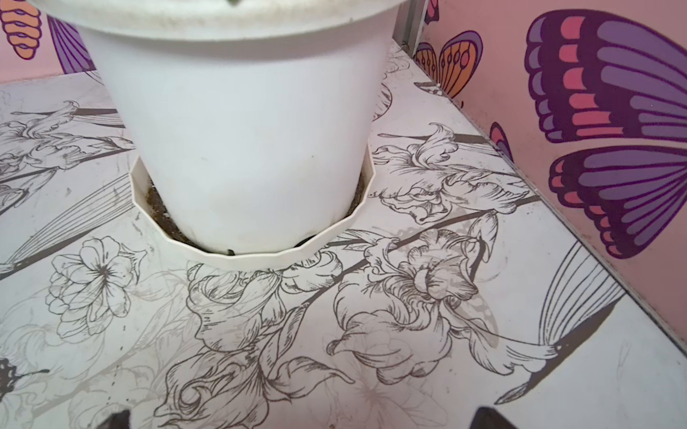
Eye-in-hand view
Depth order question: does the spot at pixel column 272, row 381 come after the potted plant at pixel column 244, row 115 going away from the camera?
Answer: yep
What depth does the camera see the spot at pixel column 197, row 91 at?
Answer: 12.0 centimetres
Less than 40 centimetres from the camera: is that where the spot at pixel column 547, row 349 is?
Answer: yep
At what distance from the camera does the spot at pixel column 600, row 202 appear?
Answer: 28.5 centimetres
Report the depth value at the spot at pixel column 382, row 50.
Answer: 14.9 centimetres
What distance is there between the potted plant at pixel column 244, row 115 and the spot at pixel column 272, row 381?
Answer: 11.6 centimetres
